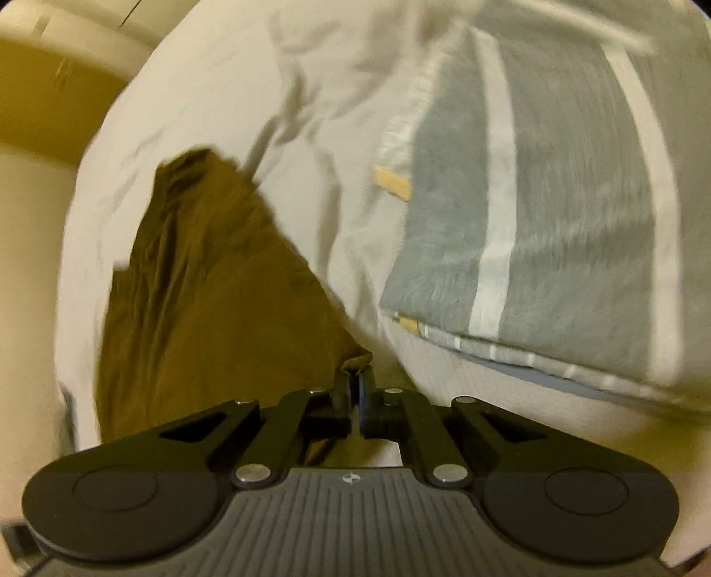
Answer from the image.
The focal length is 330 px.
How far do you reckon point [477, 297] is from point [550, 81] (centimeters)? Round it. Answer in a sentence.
A string stretched from point [477, 297] to point [550, 81] would measure 11 cm.
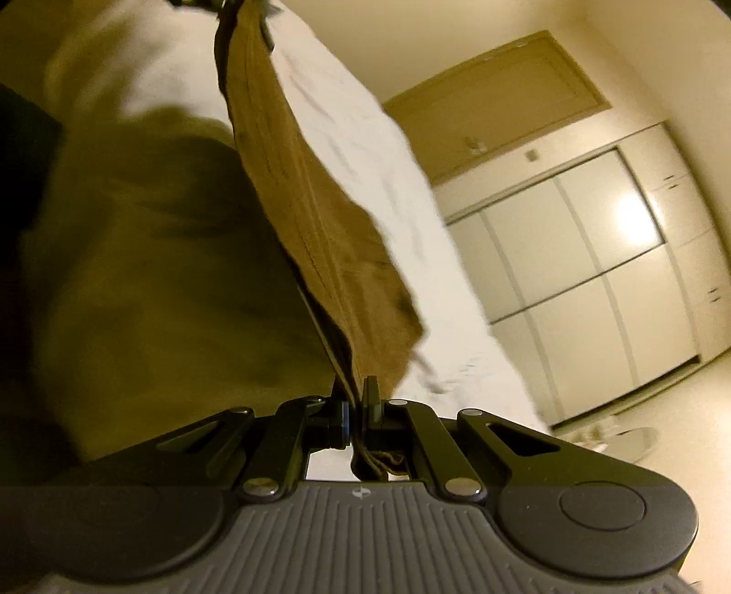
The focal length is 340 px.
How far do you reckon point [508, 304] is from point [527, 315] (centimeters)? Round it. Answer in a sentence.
A string stretched from point [508, 304] to point [527, 315] would measure 16 cm.
